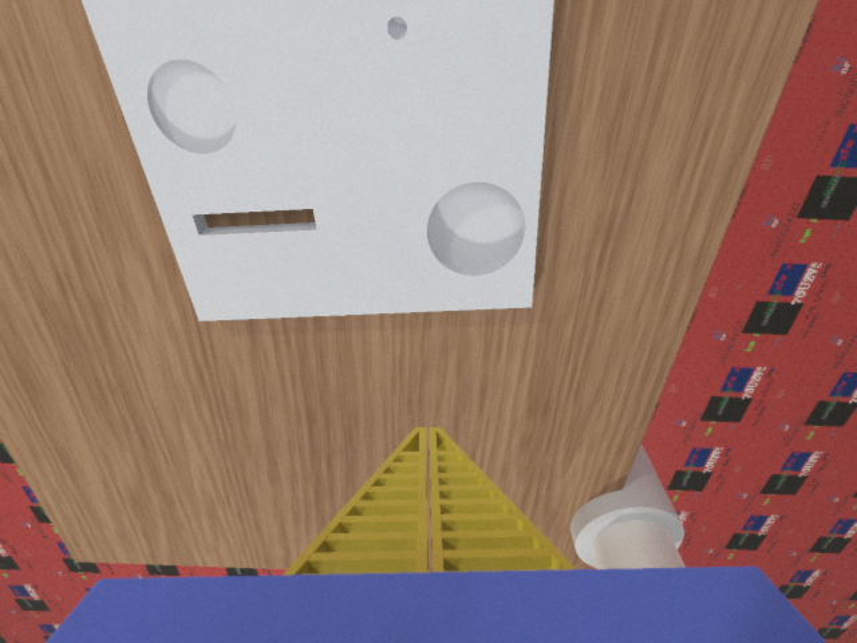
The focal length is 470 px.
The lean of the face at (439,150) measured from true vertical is 90 degrees.
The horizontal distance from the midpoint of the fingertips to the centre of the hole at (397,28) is 12.1 cm.
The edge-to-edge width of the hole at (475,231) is 5.4 cm.
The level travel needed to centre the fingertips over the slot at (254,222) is 10.1 cm.
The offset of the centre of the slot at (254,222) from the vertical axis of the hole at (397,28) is 12.2 cm.
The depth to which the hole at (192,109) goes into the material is 0.4 cm.
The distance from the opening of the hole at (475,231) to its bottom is 1.1 cm.
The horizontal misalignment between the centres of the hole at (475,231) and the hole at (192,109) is 15.4 cm.
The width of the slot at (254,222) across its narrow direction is 1.2 cm.
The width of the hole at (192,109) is 4.2 cm.
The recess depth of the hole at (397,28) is 0.4 cm.
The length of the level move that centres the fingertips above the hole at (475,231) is 3.6 cm.
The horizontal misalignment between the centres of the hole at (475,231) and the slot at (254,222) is 12.2 cm.
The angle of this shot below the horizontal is 58 degrees.
